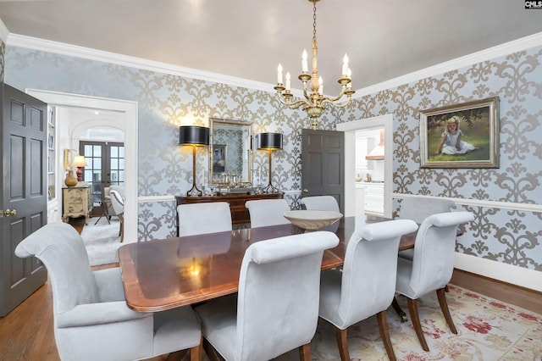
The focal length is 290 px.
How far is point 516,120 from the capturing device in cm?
305

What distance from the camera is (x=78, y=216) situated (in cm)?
654

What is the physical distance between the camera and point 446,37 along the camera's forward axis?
2.89 metres

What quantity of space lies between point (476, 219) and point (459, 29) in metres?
2.11

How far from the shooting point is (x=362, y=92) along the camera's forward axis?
4660mm

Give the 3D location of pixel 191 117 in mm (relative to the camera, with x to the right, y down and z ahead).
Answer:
(-1076, -857, 3883)

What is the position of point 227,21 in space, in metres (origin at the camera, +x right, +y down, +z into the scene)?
(-0.39, -1.44, 2.59)

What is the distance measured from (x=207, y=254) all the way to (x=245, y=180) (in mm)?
2584

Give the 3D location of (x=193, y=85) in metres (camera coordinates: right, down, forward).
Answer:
(-1.05, -1.29, 3.88)

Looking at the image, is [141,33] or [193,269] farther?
[141,33]

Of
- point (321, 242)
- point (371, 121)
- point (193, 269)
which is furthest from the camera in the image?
point (371, 121)

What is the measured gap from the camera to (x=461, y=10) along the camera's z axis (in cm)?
240

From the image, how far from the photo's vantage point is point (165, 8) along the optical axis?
7.87ft

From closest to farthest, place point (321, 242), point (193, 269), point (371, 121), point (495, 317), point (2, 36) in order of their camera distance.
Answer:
point (321, 242) < point (193, 269) < point (495, 317) < point (2, 36) < point (371, 121)

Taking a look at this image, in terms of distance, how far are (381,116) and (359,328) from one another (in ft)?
10.5

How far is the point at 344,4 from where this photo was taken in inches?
90.7

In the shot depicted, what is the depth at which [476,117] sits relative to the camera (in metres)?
3.34

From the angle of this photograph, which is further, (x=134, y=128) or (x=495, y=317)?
(x=134, y=128)

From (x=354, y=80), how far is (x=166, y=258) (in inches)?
146

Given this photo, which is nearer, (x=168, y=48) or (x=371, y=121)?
(x=168, y=48)

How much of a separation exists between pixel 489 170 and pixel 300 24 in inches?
105

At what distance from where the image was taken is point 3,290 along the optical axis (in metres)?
2.38

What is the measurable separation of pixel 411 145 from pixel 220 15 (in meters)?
3.03
